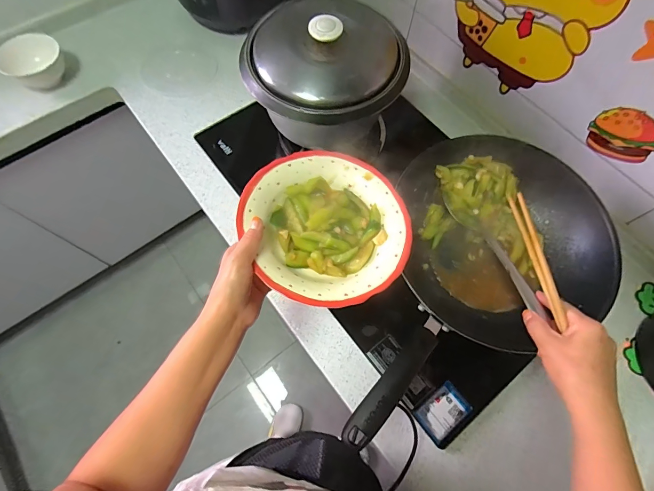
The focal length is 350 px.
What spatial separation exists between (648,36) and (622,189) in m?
0.250

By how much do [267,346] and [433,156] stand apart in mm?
1122

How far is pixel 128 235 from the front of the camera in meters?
1.403

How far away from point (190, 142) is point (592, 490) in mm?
801

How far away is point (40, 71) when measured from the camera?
2.522 ft

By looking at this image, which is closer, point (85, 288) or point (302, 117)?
point (302, 117)

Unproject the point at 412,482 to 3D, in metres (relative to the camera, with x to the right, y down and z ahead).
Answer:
(0.130, 0.362, 0.528)

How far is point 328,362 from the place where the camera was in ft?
1.906

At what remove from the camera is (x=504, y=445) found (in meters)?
0.543

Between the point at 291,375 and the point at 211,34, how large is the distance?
113.9 centimetres

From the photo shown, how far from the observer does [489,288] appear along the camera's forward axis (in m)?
0.552

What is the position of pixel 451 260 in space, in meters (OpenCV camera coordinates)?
(0.205, 0.024, 0.571)

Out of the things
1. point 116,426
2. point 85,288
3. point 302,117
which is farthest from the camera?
point 85,288

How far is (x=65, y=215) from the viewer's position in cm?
117.4

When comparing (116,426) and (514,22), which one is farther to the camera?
(514,22)

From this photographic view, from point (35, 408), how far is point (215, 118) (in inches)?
50.84

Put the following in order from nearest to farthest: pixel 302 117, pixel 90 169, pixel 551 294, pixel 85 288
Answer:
pixel 551 294
pixel 302 117
pixel 90 169
pixel 85 288

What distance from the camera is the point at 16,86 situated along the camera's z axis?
2.457 feet

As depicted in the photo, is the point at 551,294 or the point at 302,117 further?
the point at 302,117

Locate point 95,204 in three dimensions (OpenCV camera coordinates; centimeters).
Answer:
(-83.7, -15.0, 125.1)

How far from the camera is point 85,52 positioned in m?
0.972

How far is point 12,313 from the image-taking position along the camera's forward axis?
1.209 metres

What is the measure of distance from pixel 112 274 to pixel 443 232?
136.6cm
